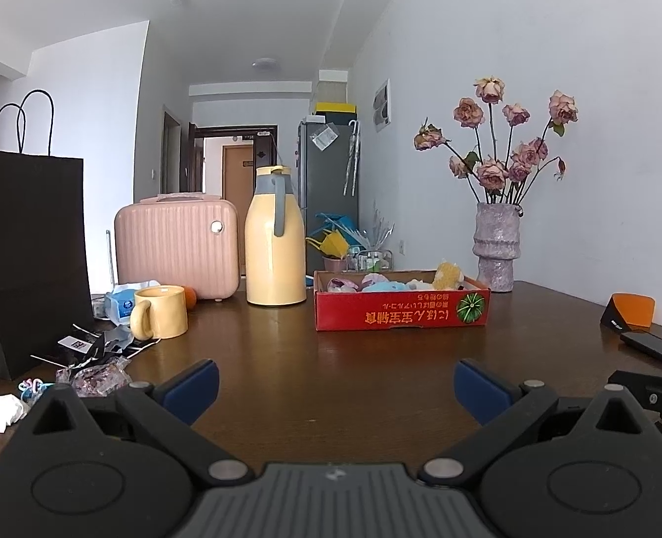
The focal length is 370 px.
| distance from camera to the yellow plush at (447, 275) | 72.7 centimeters. |
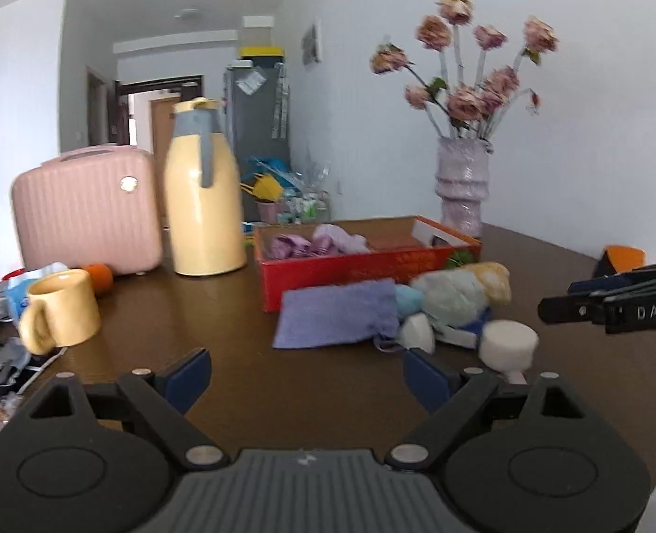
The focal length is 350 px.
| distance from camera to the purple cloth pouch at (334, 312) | 37.6 centimeters. |
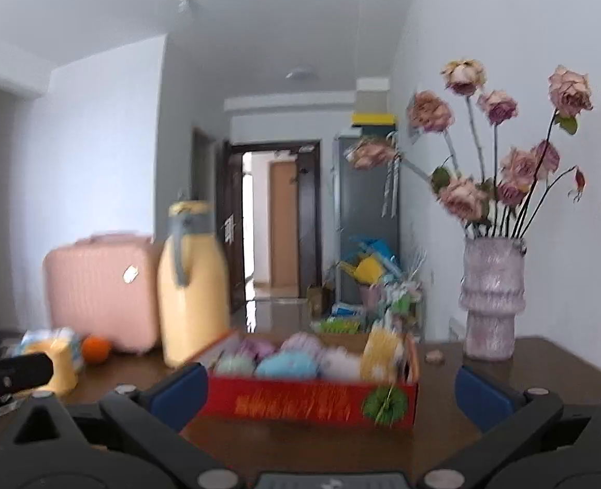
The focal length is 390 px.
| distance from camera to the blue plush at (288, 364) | 52.5 centimeters. |
